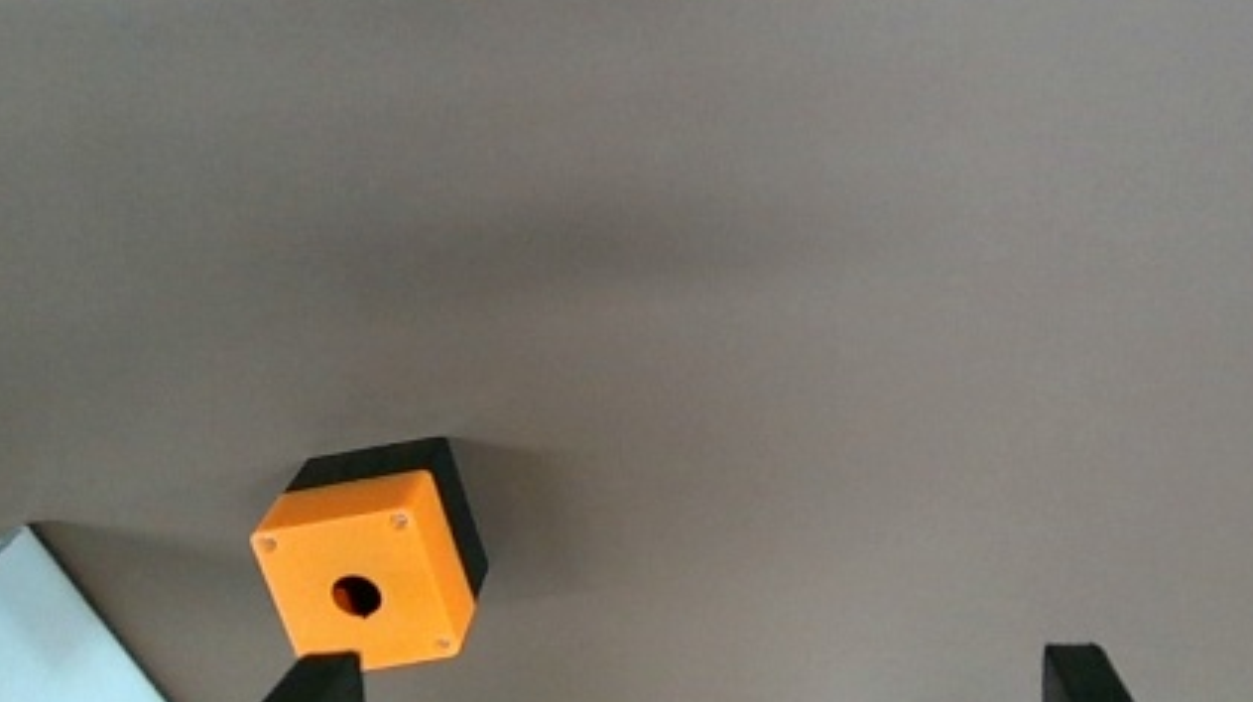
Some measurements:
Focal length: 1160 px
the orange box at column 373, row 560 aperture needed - 93 mm.
